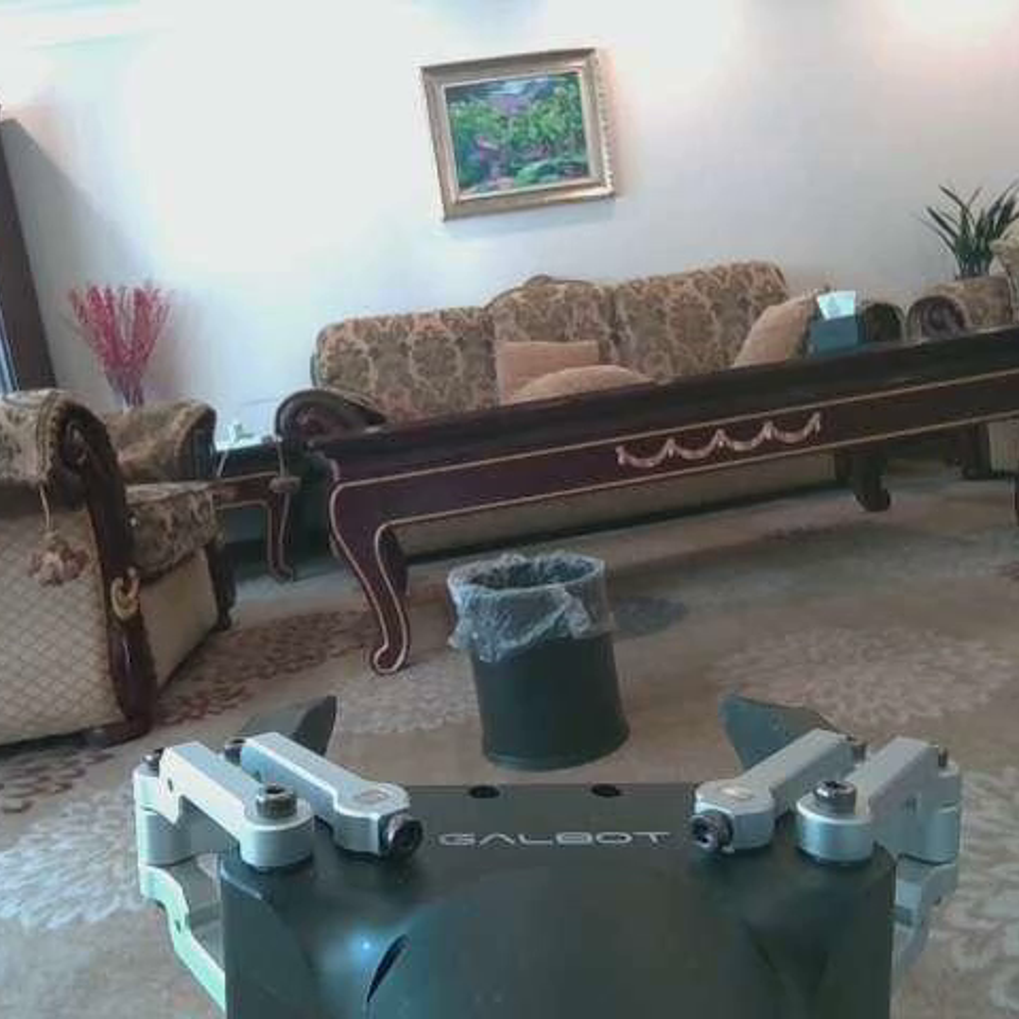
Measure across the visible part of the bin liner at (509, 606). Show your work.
Actual span: about 21.7 cm
Opposite edges: (457, 615), (606, 590)
Span in pixels = sqrt((606 - 457)^2 + (615 - 590)^2) = 151 px
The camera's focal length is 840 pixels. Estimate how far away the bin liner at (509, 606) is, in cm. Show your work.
Depth = focal length * actual span / span in pixels = 840 * 21.7 / 151 = 120.7 cm
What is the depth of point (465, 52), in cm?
371.7
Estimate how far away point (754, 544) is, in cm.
244.5
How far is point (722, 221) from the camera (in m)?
3.91
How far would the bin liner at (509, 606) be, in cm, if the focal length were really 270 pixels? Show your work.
Depth = focal length * actual span / span in pixels = 270 * 21.7 / 151 = 38.8 cm
